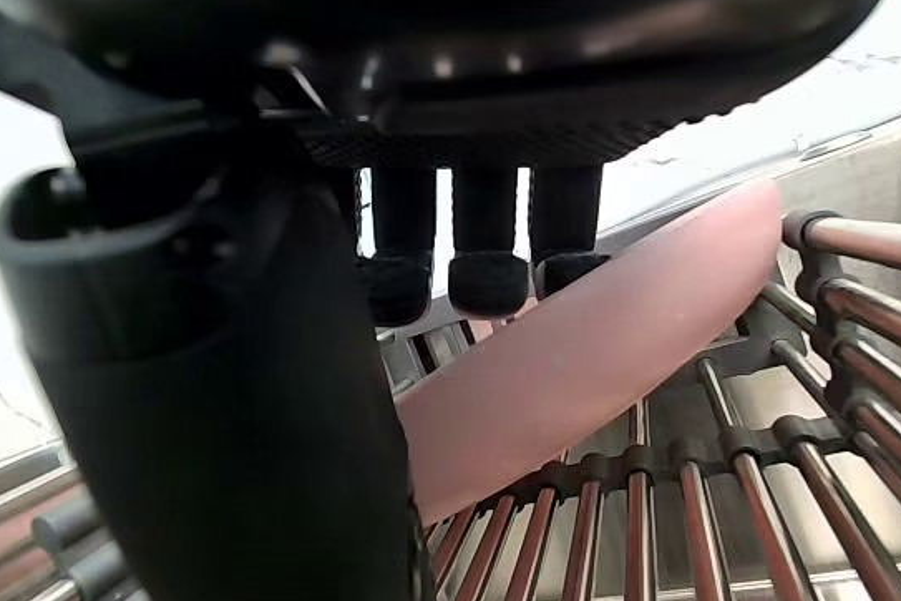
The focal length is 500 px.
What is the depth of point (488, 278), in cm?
12.8
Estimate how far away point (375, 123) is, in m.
0.068
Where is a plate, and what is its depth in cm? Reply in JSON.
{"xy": [611, 356], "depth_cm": 9.8}
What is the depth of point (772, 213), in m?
0.115
